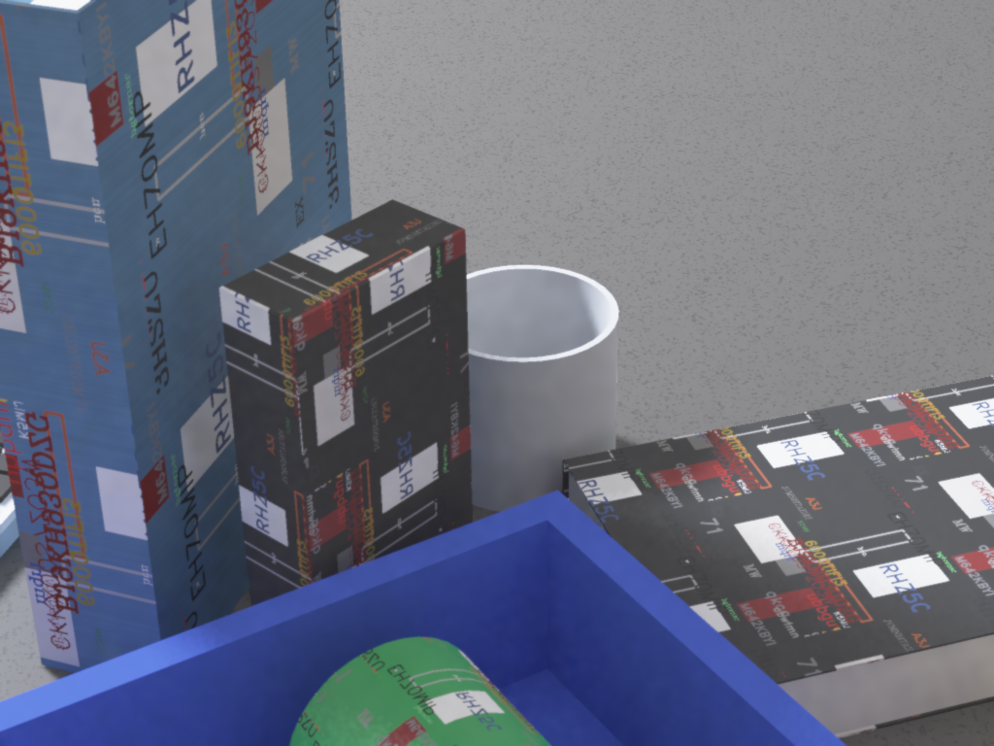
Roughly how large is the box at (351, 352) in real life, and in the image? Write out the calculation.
True size ≈ 12.7 cm
Edges: (339, 226), (372, 559)
Size in the image = sqrt((372 - 339)^2 + (559 - 226)^2) = 335 px
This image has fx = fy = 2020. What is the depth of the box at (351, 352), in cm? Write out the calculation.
Distance = focal length * true size / size in the image = 2020 * 12.7 / 335 = 76.6 cm
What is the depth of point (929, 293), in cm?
104.0
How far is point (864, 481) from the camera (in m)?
0.839
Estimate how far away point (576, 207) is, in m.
1.127
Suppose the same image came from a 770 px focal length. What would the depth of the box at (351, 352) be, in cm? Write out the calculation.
Distance = focal length * true size / size in the image = 770 * 12.7 / 335 = 29.2 cm
